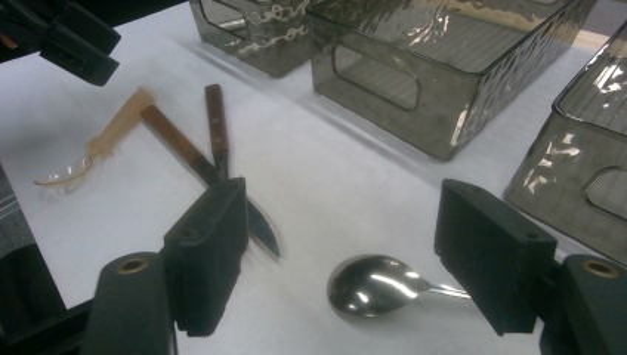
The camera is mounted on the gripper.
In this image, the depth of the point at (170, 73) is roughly 35.5 cm.
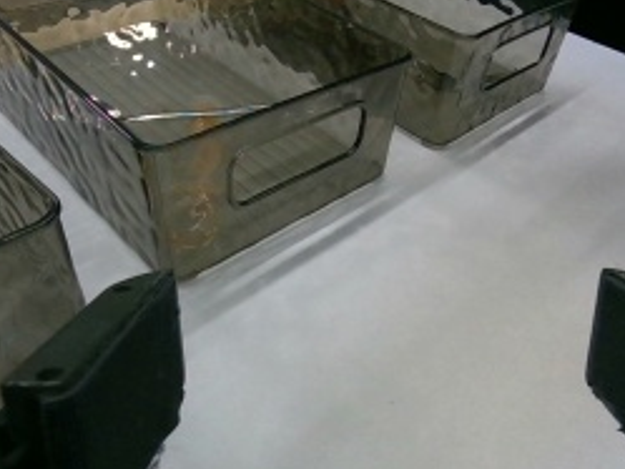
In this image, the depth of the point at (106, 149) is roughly 23.3 cm.
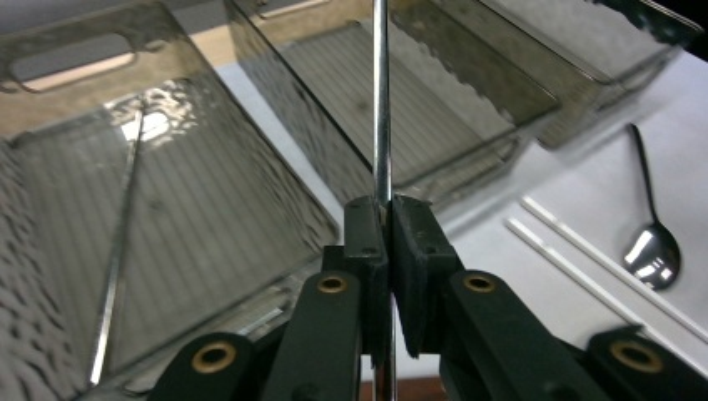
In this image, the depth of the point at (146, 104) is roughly 32.3 cm.
